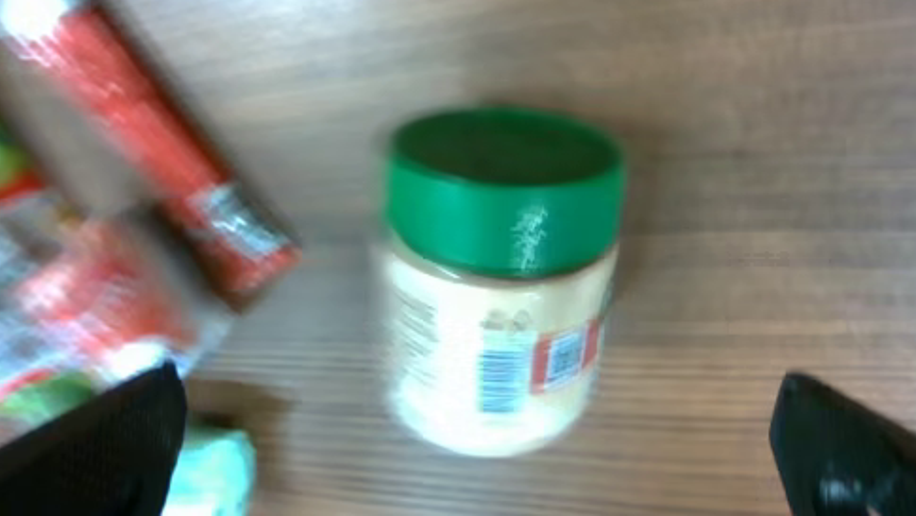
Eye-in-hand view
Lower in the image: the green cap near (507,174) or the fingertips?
The fingertips.
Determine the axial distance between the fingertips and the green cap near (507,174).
About 6.4 cm.
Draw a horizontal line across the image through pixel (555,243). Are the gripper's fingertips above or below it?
Below.
